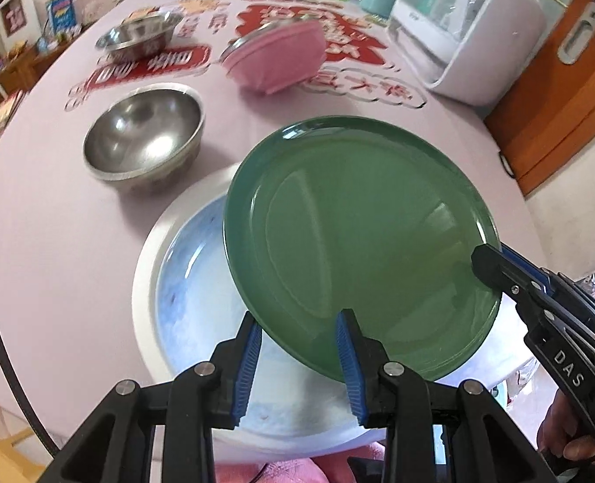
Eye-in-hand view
Of the two, point (230, 350) and point (397, 229), the farther is point (397, 229).
In the real scene, point (438, 110) and point (230, 350) are separated by 0.437 metres, point to point.
From point (269, 265) to point (416, 274) it is 0.084 metres.
The distance from the camera to point (438, 110) is 0.348 metres.
From the lens, point (457, 304) is about 0.140 metres away.
The scene depth at point (269, 265) is 0.133 metres.
The camera is separated from point (416, 274) by 0.145 metres.
The distance separating point (177, 71) and point (397, 229) is roughly 0.352 metres.
